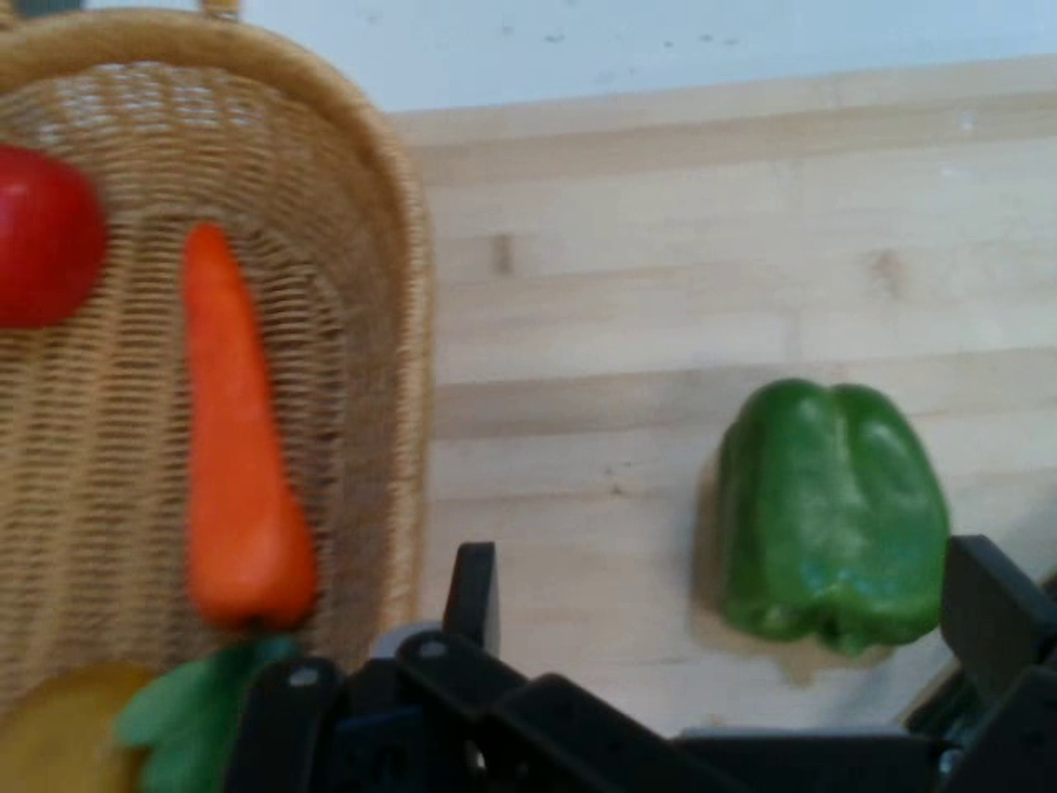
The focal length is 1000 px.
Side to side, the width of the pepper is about 7.2 cm.
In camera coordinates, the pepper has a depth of 30.5 cm.
